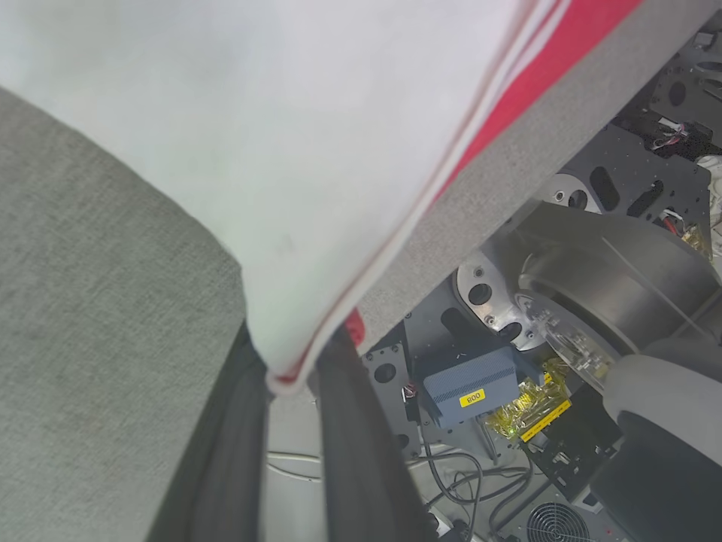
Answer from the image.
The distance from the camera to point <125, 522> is 5.9 in.
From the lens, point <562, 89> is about 5.5 in away.
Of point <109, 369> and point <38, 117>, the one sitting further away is point <109, 369>.
